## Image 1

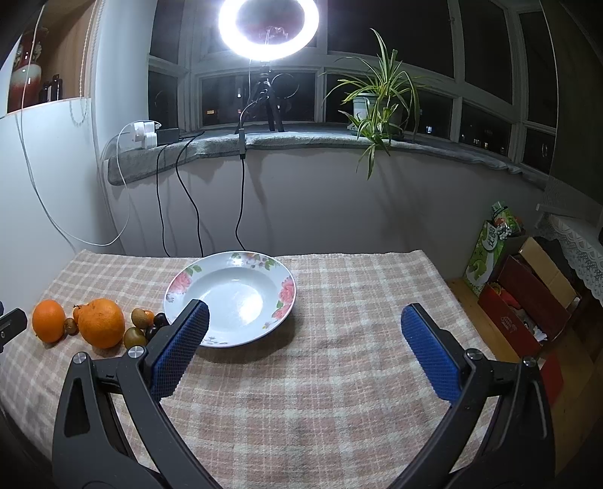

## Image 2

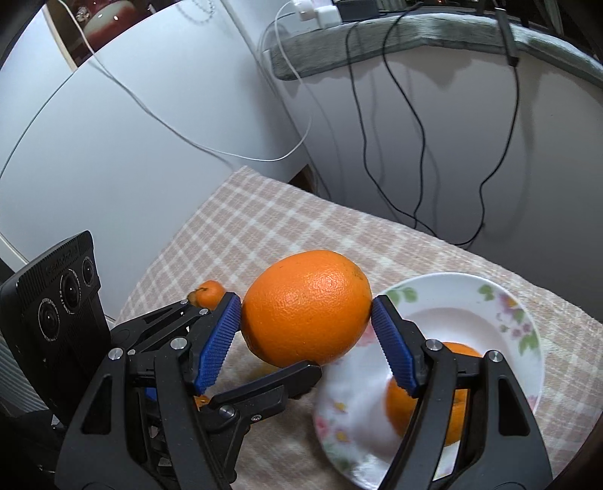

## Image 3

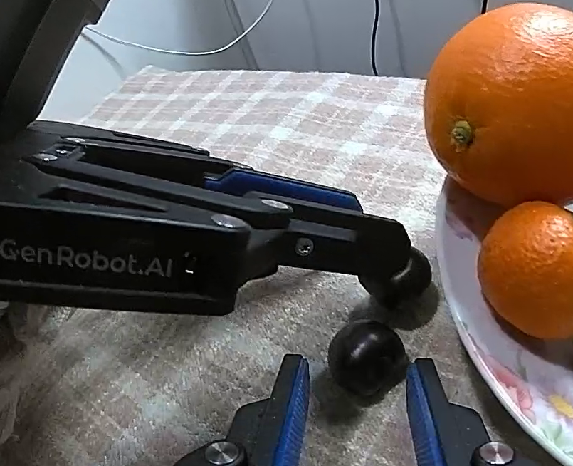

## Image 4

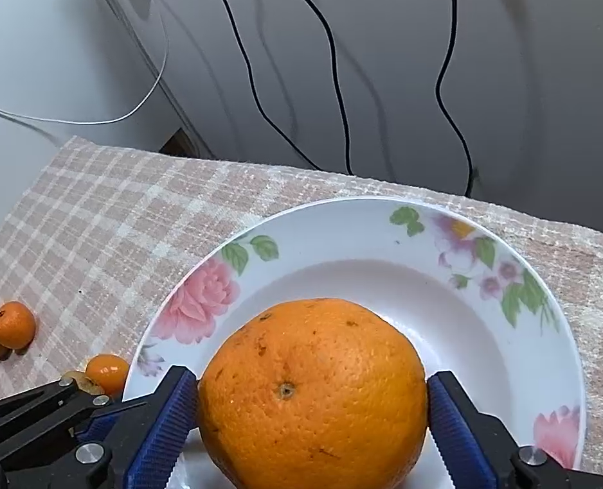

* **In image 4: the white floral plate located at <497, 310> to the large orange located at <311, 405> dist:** 8.2 centimeters
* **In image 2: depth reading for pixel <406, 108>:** 29.1 centimeters
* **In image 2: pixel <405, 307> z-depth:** 16.5 centimeters
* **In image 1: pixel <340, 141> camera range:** 48.1 centimeters
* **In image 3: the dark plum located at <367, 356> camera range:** 12.5 centimeters
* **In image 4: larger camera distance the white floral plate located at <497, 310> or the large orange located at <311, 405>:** the white floral plate
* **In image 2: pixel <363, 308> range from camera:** 10.9 centimeters
